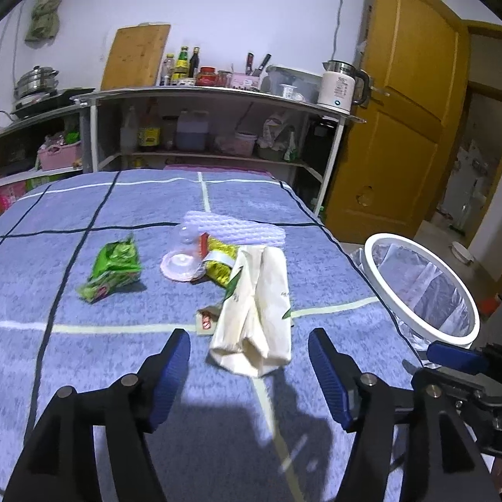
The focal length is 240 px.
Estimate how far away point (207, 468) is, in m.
0.099
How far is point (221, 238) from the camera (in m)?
0.244
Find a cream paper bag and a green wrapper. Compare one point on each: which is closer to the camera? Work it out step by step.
Cream paper bag: at (250, 342), depth ≈ 14.2 cm
Green wrapper: at (117, 267), depth ≈ 16.8 cm
Depths: 14.2 < 16.8
Answer: cream paper bag
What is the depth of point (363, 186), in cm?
113.5
